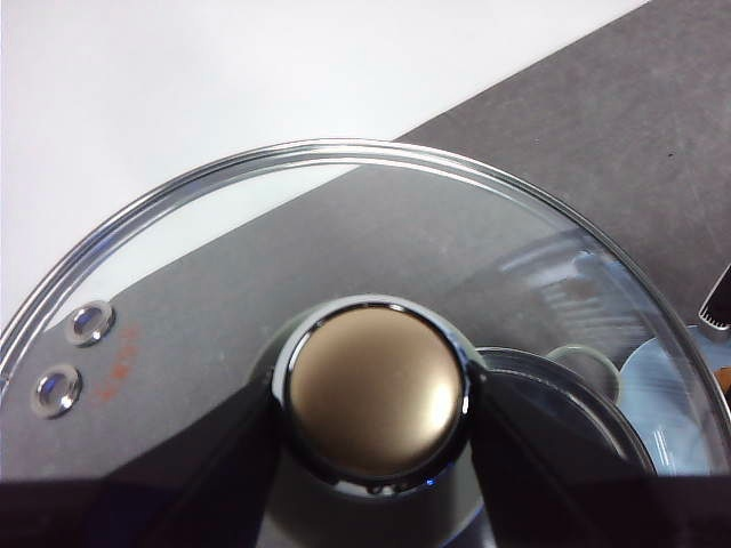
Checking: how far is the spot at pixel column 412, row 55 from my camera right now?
roughly 29.4 inches
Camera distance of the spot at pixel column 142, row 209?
roughly 7.7 inches
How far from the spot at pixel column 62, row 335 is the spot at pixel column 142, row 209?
roughly 2.2 inches
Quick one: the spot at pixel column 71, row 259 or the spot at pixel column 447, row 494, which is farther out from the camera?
the spot at pixel column 71, row 259
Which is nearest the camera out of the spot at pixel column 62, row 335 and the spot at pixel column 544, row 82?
the spot at pixel column 62, row 335
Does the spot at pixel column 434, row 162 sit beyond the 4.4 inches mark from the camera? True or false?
true
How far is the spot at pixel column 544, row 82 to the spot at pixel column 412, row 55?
roughly 9.8 inches
